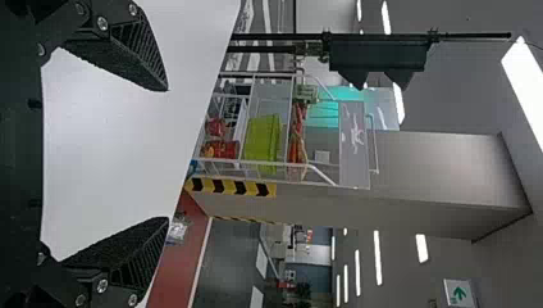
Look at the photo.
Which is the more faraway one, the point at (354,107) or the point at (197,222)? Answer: point at (197,222)
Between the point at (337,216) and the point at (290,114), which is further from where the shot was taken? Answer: point at (337,216)
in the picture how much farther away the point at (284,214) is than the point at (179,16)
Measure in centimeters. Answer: 222
